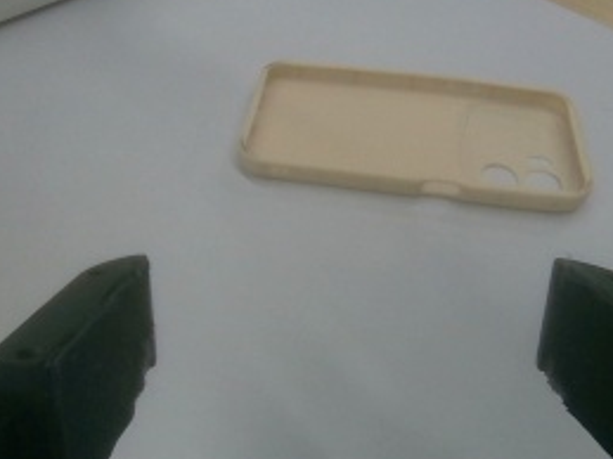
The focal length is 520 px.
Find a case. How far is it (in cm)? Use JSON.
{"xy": [415, 138], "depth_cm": 26.1}
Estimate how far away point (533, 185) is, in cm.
24.2
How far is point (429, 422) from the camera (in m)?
0.179
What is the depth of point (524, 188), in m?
0.239
